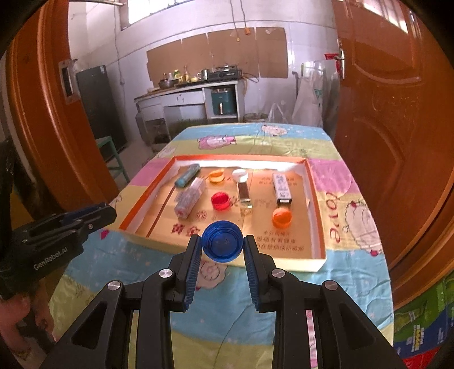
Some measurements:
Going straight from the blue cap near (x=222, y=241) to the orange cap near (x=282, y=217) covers 15.2 cm.
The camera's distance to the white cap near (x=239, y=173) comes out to 34.2 cm.
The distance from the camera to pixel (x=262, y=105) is 184.1 cm.
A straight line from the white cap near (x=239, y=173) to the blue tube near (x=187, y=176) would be 10.6 cm long.
